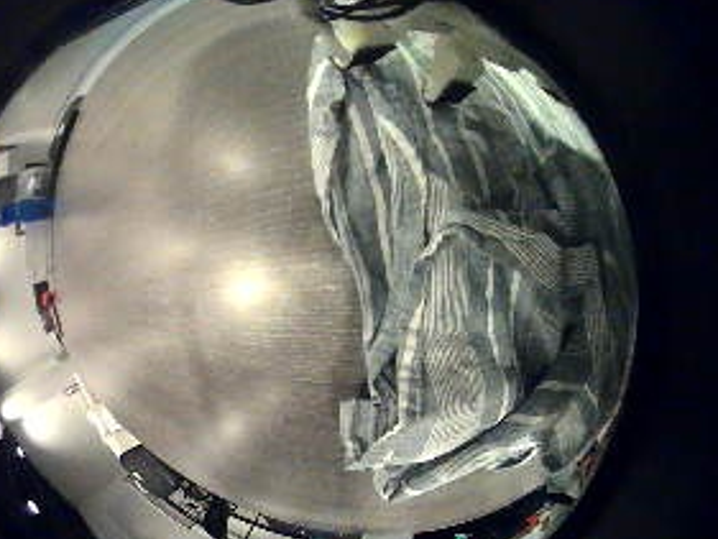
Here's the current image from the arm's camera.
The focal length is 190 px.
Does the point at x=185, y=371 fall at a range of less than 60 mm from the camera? no
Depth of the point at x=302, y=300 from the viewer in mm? 75 mm
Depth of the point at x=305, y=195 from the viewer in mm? 72 mm
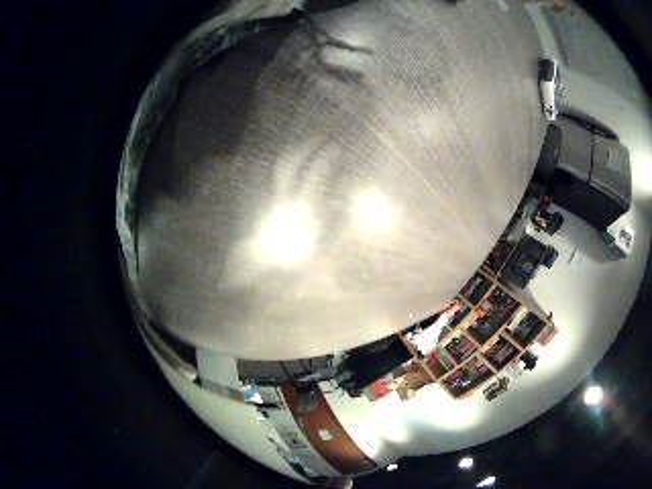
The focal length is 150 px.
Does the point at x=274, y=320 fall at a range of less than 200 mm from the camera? yes
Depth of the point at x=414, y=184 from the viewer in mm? 120 mm
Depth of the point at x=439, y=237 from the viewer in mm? 180 mm
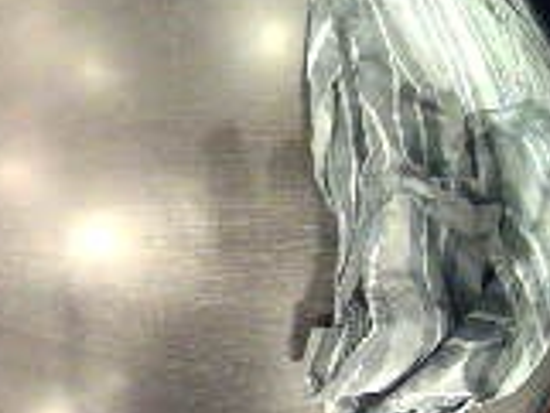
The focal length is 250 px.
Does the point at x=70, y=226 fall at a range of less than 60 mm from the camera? no
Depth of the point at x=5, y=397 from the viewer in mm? 99 mm
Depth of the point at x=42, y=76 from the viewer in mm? 108 mm
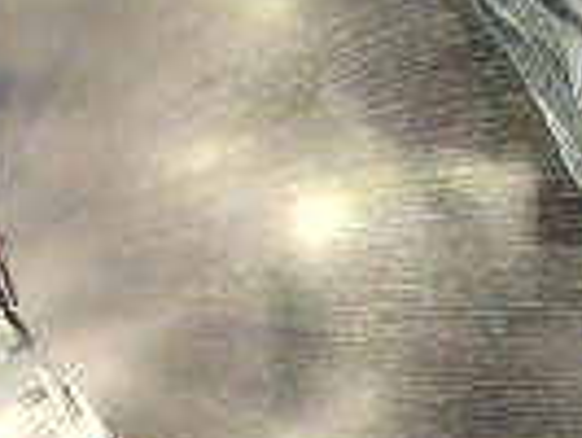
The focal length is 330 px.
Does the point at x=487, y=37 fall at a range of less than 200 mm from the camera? yes
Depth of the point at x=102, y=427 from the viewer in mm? 1695 mm
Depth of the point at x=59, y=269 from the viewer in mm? 296 mm
